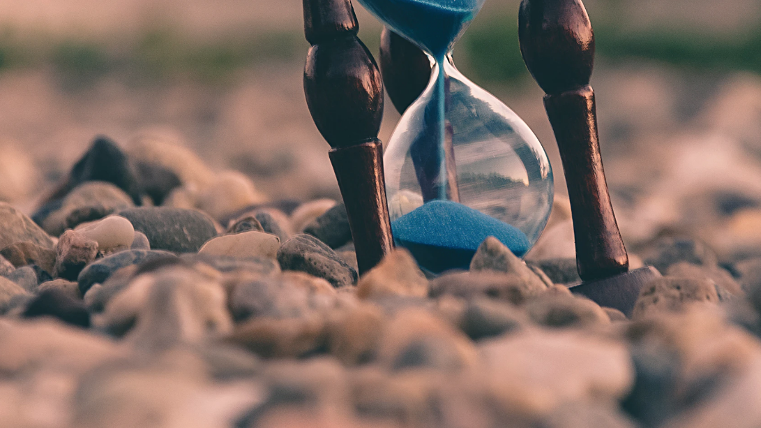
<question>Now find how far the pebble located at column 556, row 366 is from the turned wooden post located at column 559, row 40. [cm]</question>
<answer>11.6 cm</answer>
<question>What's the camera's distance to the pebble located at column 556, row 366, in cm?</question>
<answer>37.4 cm</answer>
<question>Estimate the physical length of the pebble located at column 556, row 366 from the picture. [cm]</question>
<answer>2.9 cm</answer>
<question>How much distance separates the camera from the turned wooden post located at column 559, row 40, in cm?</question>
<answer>47.2 cm</answer>
